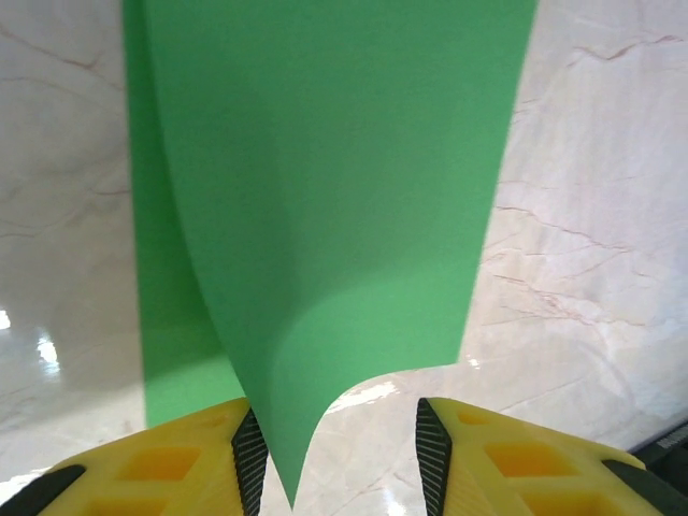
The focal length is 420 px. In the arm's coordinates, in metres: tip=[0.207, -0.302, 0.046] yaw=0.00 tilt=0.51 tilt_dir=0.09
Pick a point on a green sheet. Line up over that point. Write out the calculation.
Green sheet: at (326, 140)
Going straight down, the gripper lands at: (287, 349)
Error right in the image ≈ 0.012 m
Error up in the image ≈ 0.056 m
Image right, in the arm's axes = (cos(yaw), sin(yaw)) = (cos(0.00), sin(0.00)) = (1.000, 0.000)
Image up, in the arm's axes = (-sin(yaw), cos(yaw)) = (0.000, 1.000)
Move = error right × image right + error up × image up = 0.012 × (1.000, 0.000) + 0.056 × (0.000, 1.000) = (0.012, 0.056) m
Goal = tip + move = (0.207, -0.302) + (0.012, 0.056) = (0.219, -0.246) m
Distance to move = √(0.012² + 0.056²) = 0.057 m
Lined up to begin with (within 0.02 m)? 0.057 ≥ 0.02, so no
